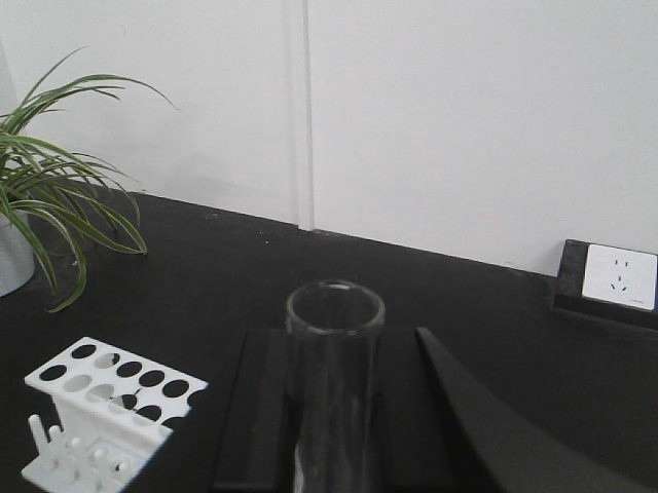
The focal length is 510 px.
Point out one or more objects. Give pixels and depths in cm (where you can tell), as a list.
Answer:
- wider clear glass tube [333, 390]
- potted plant [52, 194]: 78.2 cm

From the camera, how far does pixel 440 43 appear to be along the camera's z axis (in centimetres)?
73.3

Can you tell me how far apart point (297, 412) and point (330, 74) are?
0.78 metres

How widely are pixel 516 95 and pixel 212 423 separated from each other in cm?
73.0

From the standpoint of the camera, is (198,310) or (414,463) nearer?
(414,463)

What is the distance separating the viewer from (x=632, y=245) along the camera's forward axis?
2.404ft

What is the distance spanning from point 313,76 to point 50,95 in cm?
39.4

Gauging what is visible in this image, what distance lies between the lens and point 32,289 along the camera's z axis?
2.541 ft

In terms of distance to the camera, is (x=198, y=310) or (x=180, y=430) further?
(x=198, y=310)

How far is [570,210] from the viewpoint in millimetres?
750

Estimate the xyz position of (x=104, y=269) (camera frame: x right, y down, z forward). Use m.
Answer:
(-0.362, 0.065, 0.825)

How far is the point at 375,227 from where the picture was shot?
90.3 centimetres

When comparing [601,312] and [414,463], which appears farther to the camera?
[601,312]

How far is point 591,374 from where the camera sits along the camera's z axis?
603 mm

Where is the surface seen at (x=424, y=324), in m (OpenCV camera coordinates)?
(0.129, 0.128, 0.688)

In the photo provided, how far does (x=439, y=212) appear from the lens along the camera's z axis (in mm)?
838

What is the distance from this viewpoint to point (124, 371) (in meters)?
0.48

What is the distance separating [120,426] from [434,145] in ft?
1.92
